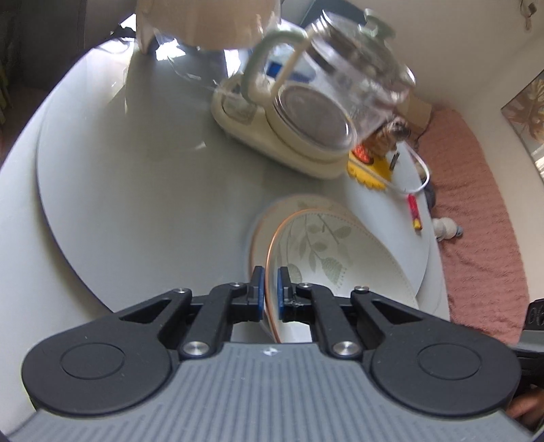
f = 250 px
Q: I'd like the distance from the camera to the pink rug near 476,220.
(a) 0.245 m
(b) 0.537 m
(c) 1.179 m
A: (c) 1.179 m
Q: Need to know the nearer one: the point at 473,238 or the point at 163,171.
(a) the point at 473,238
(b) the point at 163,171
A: (b) the point at 163,171
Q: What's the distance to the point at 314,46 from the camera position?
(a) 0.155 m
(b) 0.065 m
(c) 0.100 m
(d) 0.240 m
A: (d) 0.240 m
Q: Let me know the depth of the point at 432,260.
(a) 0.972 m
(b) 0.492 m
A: (b) 0.492 m
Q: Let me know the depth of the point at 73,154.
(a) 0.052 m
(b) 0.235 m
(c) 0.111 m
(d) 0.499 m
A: (b) 0.235 m
